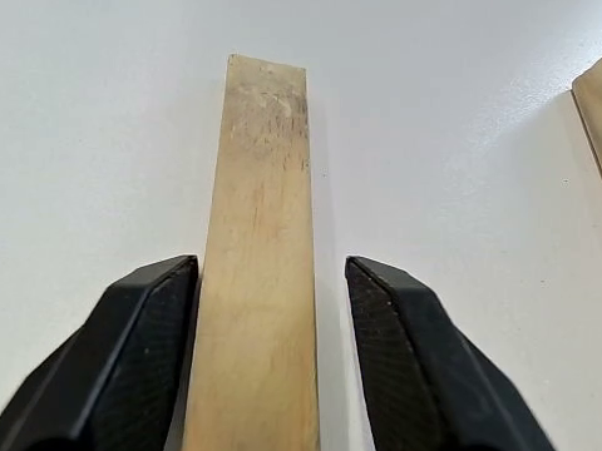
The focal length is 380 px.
**camera to the point at (332, 90) longer than camera to the point at (546, 83)? Reply YES or NO.**
NO

**What's the range from the camera to the point at (264, 362) in cm? Leave out the unit.**
7.9

**how far is it the point at (332, 90) to the point at (287, 36)
In cm, please. Leave out the unit.**
3.2

**Give me the direct distance from the point at (537, 139) to the point at (264, 362). In cm, please. Leave out the unit.**
14.0

**What is the range offset of the point at (537, 139) behind the point at (248, 89) in cm? Leave out the unit.**
3.6

